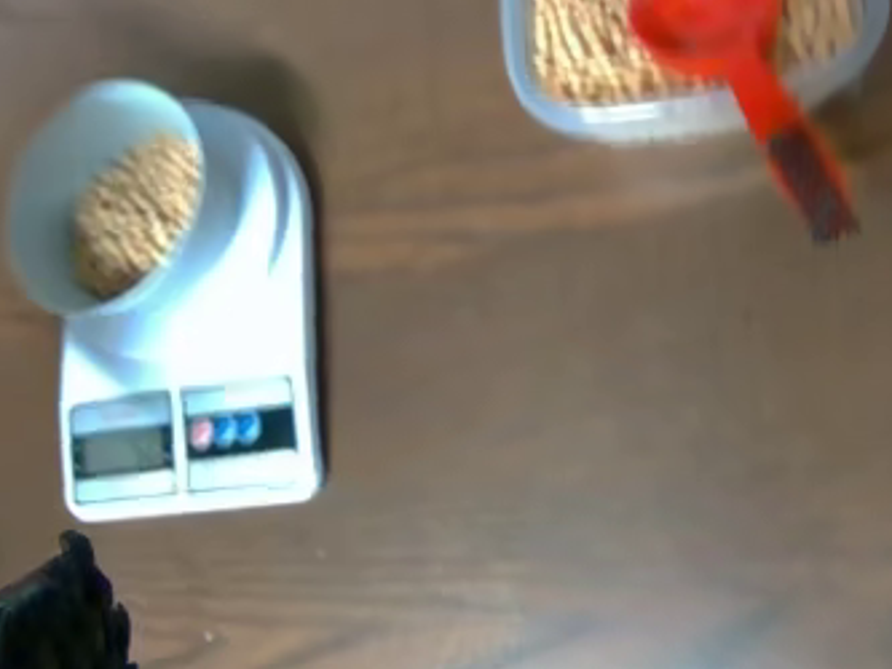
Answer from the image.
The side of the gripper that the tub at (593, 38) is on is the right.
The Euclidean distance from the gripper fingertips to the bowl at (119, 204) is 0.422 m.
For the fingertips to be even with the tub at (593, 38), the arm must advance 0.340 m.
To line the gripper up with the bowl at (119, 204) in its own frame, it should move 0.211 m left and 0.082 m down.
